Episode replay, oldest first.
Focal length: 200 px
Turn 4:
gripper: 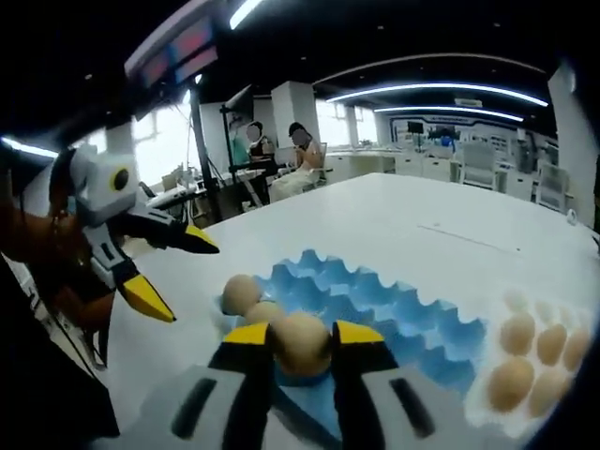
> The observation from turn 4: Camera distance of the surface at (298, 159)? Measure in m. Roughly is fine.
2.2 m
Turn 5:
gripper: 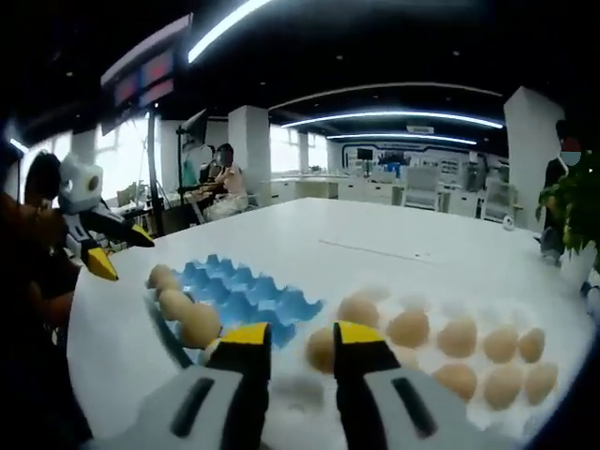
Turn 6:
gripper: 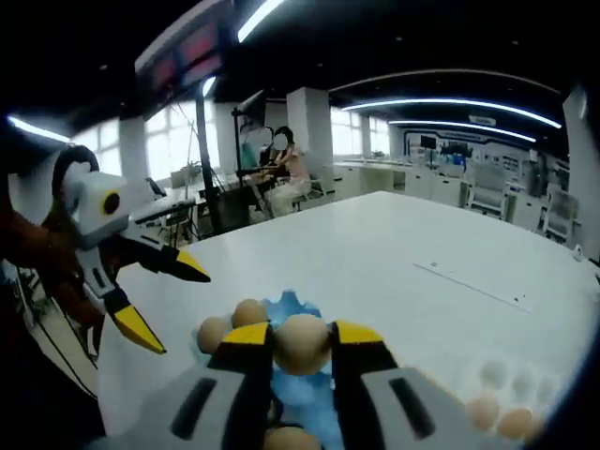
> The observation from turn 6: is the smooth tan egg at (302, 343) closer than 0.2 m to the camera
yes
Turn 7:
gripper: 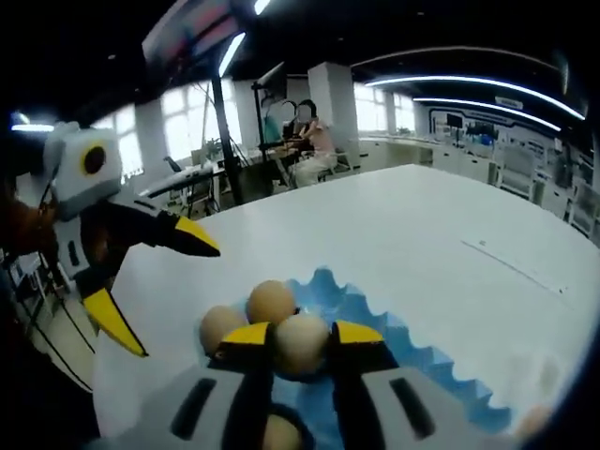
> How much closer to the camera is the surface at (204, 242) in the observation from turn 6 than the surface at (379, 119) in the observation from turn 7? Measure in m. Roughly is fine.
4.3 m
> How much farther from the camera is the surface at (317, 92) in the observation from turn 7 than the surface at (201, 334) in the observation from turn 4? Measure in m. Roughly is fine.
3.3 m
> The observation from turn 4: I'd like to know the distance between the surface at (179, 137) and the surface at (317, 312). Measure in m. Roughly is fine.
4.5 m
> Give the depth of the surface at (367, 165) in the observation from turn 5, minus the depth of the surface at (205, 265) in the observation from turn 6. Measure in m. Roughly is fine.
5.0 m
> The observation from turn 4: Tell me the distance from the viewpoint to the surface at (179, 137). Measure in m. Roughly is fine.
3.2 m
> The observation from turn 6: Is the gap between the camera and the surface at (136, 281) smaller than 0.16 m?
no
